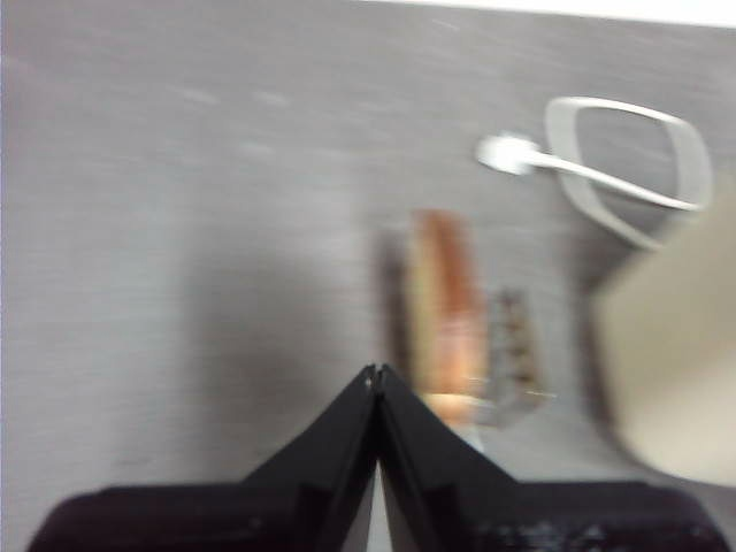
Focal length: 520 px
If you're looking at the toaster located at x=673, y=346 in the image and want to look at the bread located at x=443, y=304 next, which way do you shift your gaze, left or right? left
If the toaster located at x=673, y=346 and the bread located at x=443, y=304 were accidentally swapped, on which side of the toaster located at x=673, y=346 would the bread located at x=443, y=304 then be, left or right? right
